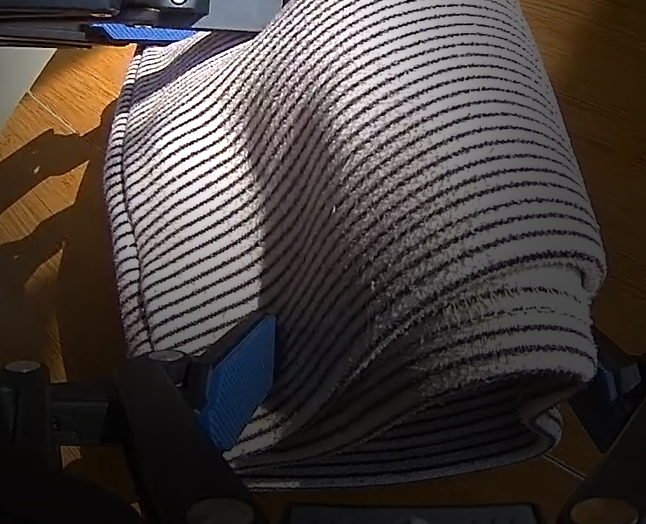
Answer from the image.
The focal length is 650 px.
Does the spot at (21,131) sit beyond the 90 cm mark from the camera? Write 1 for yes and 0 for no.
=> 0
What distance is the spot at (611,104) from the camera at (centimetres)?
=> 20.8 cm
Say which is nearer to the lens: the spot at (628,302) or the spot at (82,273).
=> the spot at (628,302)
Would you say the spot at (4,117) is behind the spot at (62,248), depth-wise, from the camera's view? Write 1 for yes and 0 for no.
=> 1
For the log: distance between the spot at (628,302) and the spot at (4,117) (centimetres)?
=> 76.6 cm
